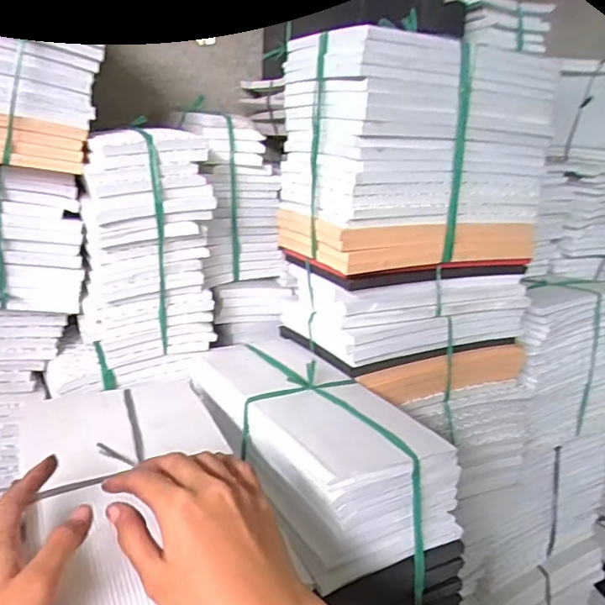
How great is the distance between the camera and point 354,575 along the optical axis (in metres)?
0.410

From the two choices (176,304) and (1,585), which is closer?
(1,585)

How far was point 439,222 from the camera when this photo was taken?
59.8cm

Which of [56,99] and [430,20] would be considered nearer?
[56,99]

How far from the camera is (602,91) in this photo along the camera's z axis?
1.092m

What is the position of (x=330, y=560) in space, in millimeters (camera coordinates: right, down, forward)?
(21, 195, 409)

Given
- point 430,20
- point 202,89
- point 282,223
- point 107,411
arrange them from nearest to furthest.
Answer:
1. point 107,411
2. point 282,223
3. point 430,20
4. point 202,89

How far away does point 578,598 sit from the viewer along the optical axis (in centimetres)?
102.9

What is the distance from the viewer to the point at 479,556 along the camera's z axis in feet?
2.853

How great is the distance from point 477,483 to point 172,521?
68.2cm

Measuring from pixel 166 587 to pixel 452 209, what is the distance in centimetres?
47.8

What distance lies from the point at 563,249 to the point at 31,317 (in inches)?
35.37

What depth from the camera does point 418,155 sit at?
0.574 metres

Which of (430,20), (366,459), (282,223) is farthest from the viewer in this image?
(430,20)

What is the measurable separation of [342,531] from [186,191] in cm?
36.1

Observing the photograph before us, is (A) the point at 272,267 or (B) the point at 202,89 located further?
(B) the point at 202,89

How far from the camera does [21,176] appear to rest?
21.38 inches

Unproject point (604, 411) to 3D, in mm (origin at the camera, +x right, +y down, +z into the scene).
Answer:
(501, 181, 895)

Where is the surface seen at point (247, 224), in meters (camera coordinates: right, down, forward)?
(-0.070, -0.099, 0.688)

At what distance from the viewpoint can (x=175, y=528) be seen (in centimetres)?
27.2

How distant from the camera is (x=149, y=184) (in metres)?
0.537

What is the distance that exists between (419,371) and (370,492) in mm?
256

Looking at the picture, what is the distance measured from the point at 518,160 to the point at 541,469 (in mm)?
502
